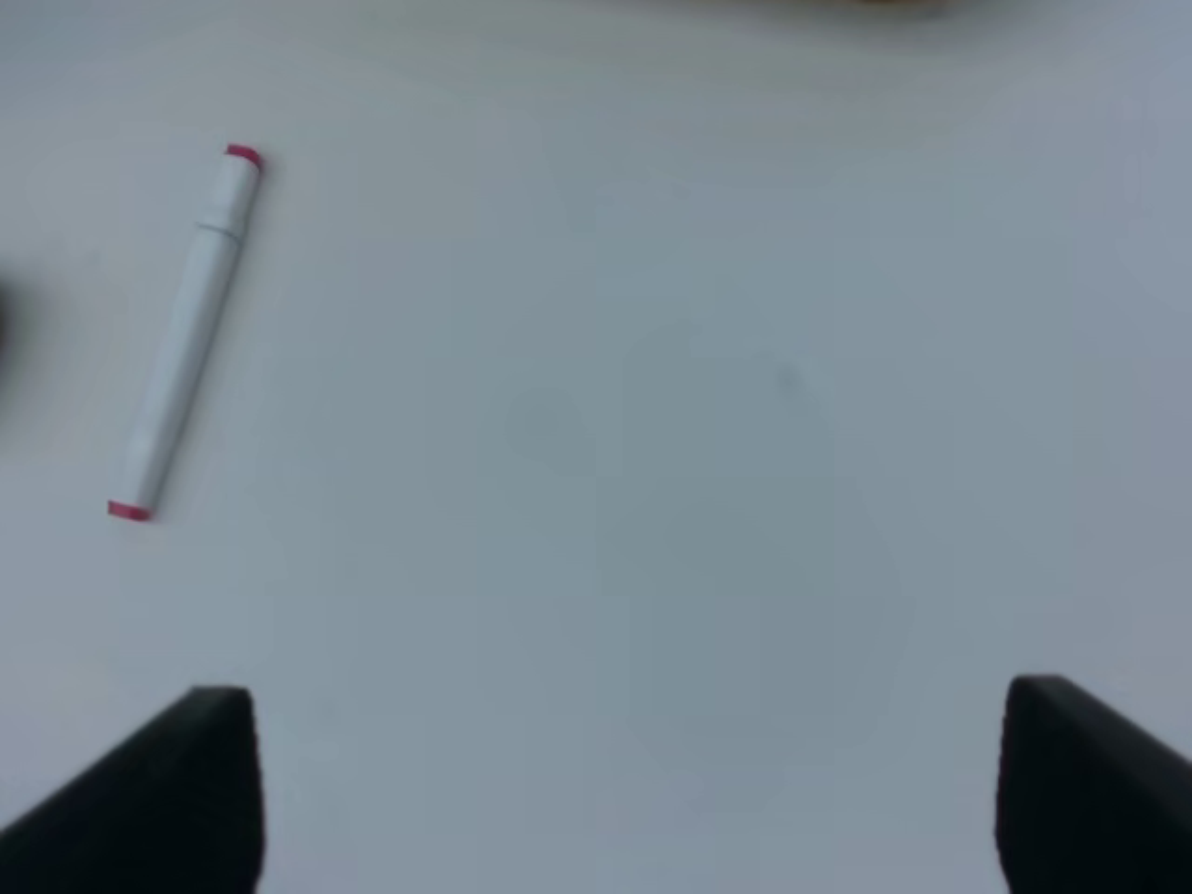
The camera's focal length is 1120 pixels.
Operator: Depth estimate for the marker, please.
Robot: Looks like 17.1 inches.
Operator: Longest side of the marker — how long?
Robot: Approximately 6.2 inches.
